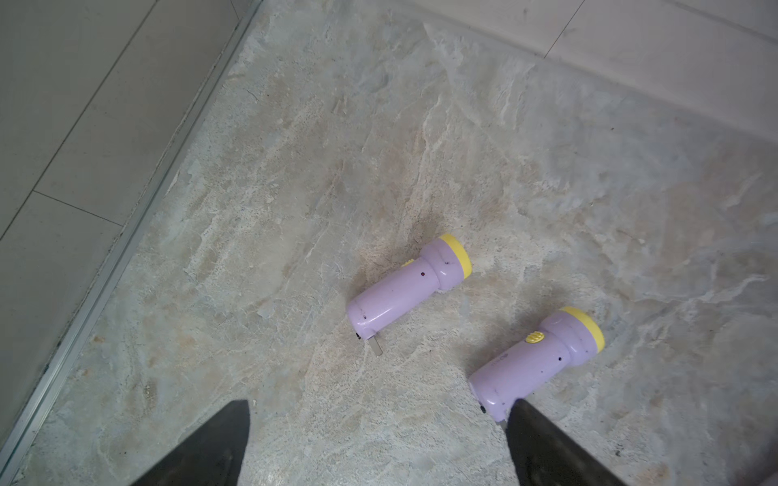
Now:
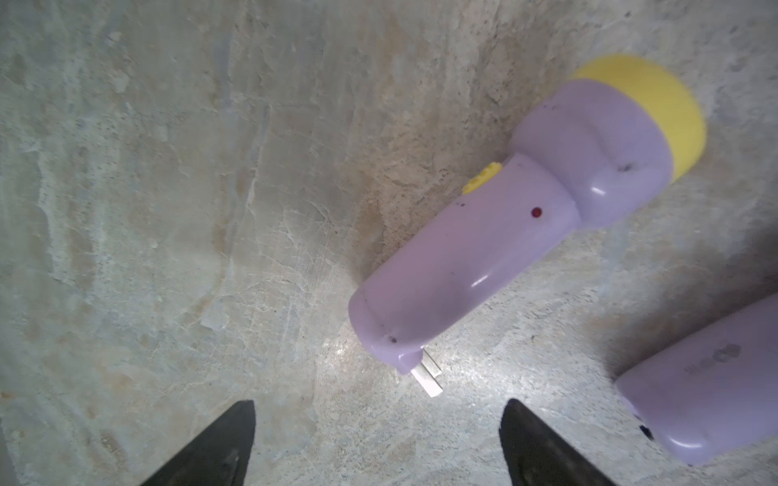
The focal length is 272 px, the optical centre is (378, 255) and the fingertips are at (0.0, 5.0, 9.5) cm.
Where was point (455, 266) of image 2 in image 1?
[393, 288]
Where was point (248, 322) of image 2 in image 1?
[284, 316]
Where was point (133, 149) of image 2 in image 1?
[262, 223]
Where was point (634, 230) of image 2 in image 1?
[471, 304]
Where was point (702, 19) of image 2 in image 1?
[485, 233]
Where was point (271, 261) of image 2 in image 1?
[308, 286]
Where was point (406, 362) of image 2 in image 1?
[368, 332]
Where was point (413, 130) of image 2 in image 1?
[384, 244]
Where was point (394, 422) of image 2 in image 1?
[351, 398]
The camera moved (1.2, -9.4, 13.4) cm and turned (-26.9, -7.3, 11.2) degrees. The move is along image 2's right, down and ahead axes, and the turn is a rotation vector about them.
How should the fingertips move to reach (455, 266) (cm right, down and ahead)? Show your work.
In image 1: (393, 288)
Lens distortion: small
Corrected for the turn = (393, 288) rotated by (26.9, 7.3, -11.2) degrees = (424, 149)
Shift in y = 149 - 266 = -117 px
Pixels from centre = 149 - 255 = -106 px
Depth = (focal length * move down - pixels from centre * move ahead) / shift = (272 * (-9.4) - (-106) * 13.4) / (-117) = (-2556.8 - (-1420.4)) / (-117) = -1136.4 / (-117) = 9.7 cm
Right of the camera = (x - centre x) * depth / focal length = (455 - 378) * 9.7 / 272 = 2.7 cm
Down from the camera = (y - centre y) * depth / focal length = (266 - 255) * 9.7 / 272 = 0.4 cm
Offset = (right, down, depth) - fingertips = (2.7, 0.4, 9.7) - (0.0, 5.0, 9.5) = (2.7, -4.6, 0.2) cm
Is that point where the fingertips would close? no
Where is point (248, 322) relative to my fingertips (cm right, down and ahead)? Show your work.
In image 1: (284, 316)
Lens distortion: small
Corrected for the turn = (284, 316) rotated by (26.9, 7.3, -11.2) degrees = (323, 200)
Shift in y = 200 - 322 = -122 px
Pixels from centre = 200 - 255 = -55 px
Depth = (focal length * move down - pixels from centre * move ahead) / shift = (272 * (-9.4) - (-55) * 13.4) / (-122) = (-2556.8 - (-737)) / (-122) = -1819.8 / (-122) = 14.9 cm
Right of the camera ≈ -7.1 cm
Down from the camera ≈ 3.4 cm
Offset = (right, down, depth) - fingertips = (-7.1, 3.4, 14.9) - (0.0, 5.0, 9.5) = (-7.1, -1.6, 5.4) cm
Is that point where the fingertips would close? no
